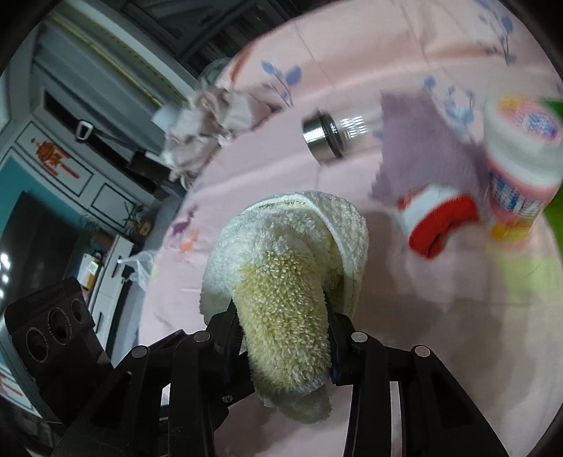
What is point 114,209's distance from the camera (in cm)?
166.2

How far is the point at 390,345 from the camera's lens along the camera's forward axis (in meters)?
0.125

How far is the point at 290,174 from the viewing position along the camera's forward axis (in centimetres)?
29.5

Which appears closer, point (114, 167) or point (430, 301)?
point (430, 301)

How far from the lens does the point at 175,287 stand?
0.323 meters

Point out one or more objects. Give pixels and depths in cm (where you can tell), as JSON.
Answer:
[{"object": "steel cap", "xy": [325, 135], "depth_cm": 22.8}, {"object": "purple cloth", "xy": [419, 147], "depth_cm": 14.5}, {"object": "pink canister", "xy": [520, 158]}]

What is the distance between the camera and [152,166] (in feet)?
3.442

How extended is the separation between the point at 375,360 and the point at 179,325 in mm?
282

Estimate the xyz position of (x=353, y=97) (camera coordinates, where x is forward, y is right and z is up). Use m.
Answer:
(0.320, 0.135, 0.264)

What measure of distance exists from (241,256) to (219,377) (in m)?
0.055

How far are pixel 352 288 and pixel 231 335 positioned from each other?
0.217 feet

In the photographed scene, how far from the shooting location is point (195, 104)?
44.6cm

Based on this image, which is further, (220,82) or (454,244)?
(220,82)

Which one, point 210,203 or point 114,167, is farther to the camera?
point 114,167

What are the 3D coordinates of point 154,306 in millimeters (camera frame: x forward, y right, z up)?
(337, -229, -119)

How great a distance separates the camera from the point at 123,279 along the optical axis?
59.81 inches

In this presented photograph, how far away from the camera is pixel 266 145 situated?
388mm

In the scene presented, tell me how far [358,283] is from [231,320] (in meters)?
0.067
